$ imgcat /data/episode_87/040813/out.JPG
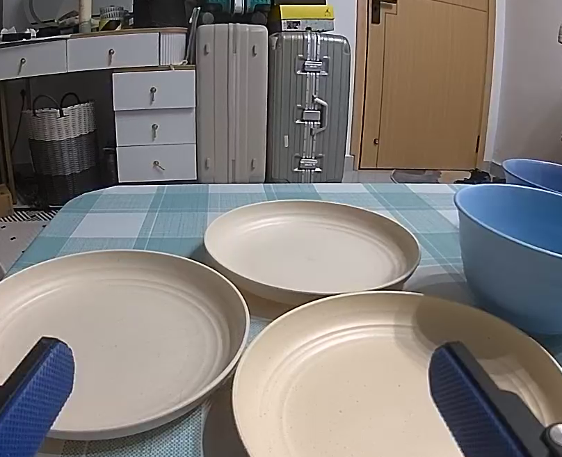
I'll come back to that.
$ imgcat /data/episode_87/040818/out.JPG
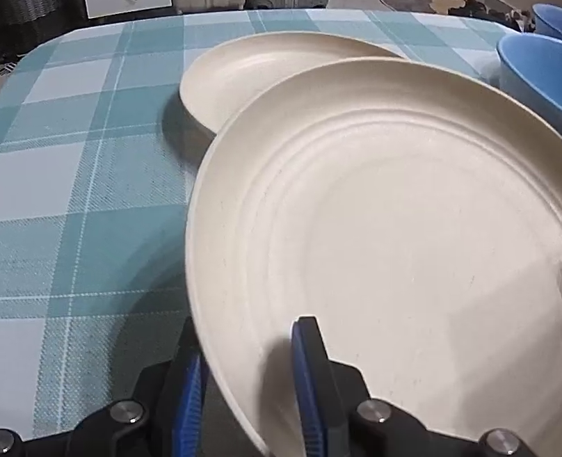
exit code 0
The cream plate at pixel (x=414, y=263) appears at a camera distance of 7 inches.
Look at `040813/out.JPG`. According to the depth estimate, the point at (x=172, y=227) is 20 inches from the camera.
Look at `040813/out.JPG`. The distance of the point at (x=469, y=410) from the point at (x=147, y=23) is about 87 inches.
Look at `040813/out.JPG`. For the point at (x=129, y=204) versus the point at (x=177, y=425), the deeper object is the point at (x=129, y=204).
